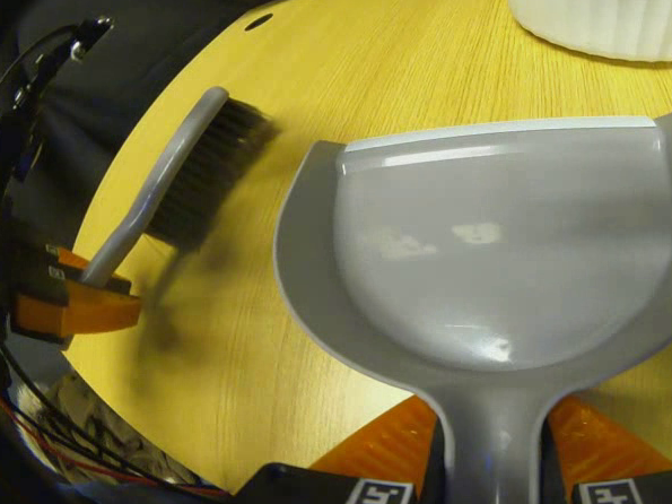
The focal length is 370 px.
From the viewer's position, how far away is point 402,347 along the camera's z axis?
156mm

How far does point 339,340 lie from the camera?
0.145 metres

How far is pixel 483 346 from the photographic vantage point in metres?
0.142

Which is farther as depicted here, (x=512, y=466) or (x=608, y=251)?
(x=608, y=251)

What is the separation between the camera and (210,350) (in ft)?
0.752

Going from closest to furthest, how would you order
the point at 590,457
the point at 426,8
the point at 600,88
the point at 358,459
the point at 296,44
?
1. the point at 590,457
2. the point at 358,459
3. the point at 600,88
4. the point at 426,8
5. the point at 296,44

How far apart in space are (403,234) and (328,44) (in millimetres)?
270

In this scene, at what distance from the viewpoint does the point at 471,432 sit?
0.098 m

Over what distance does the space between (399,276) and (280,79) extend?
0.269 meters

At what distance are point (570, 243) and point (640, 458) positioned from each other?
0.365 feet

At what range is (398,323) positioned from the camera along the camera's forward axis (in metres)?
0.164

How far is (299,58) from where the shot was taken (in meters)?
0.329

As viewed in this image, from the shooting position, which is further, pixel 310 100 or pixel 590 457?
pixel 310 100

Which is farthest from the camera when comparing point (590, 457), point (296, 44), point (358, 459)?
point (296, 44)

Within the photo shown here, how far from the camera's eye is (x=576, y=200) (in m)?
0.140

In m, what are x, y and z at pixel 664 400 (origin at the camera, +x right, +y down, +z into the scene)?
(0.128, 0.077, 0.093)

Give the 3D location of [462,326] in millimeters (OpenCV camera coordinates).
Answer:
(54, 38, 151)

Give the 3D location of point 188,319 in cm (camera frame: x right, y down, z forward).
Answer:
(-11.5, 5.3, 25.1)

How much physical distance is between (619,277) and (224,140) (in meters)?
0.304

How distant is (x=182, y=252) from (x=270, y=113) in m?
0.149

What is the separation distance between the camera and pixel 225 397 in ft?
0.694

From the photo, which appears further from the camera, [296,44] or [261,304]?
[296,44]

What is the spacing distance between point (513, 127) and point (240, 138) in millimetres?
226
